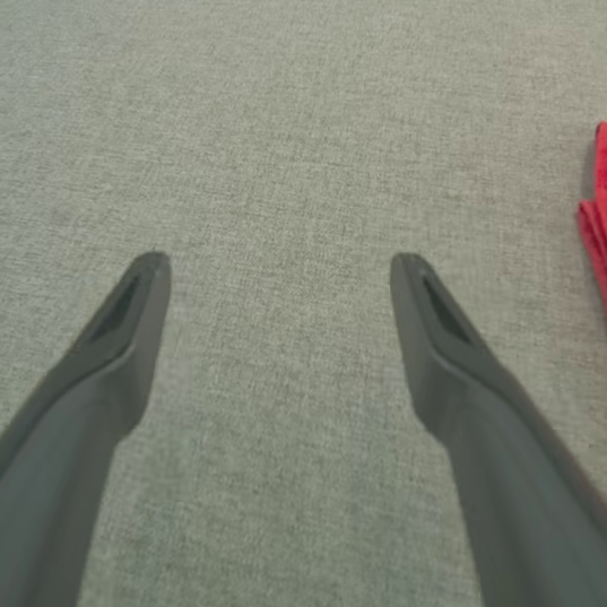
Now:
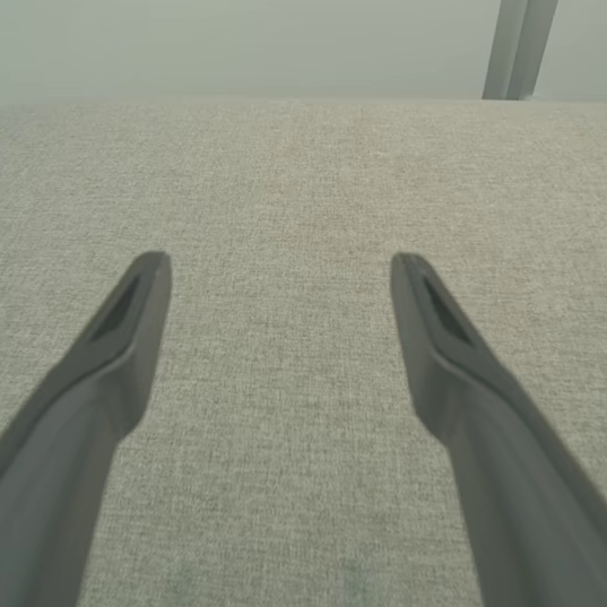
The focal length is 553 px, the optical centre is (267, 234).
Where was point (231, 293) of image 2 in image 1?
[363, 91]
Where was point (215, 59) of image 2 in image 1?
out of view
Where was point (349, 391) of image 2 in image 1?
[495, 188]
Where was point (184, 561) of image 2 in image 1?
[317, 317]
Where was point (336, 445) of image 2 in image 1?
[479, 235]
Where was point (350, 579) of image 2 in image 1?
[493, 352]
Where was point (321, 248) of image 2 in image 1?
[464, 58]
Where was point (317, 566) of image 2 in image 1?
hidden
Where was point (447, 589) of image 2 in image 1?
[599, 374]
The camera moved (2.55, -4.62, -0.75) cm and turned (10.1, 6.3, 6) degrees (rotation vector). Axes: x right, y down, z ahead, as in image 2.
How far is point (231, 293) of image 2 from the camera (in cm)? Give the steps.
Match in image 1: (363, 91)
Lens distortion: small
Without the rotation = (363, 91) rotated by (-10.1, -6.3, -6) degrees = (290, 187)
Shift in y = 187 - 293 = -106 px
Pixels from centre = 187 - 234 = -47 px
Depth = (focal length * move down - pixels from centre * move ahead) / shift = (553 * (-4.62) - (-47) * (-0.75)) / (-106) = (-2554.86 - 35.25) / (-106) = -2590.11 / (-106) = 24.4 cm
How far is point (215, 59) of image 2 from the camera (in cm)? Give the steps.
Match in image 1: out of view, so can't triangulate
Depth ~ 72.4 cm
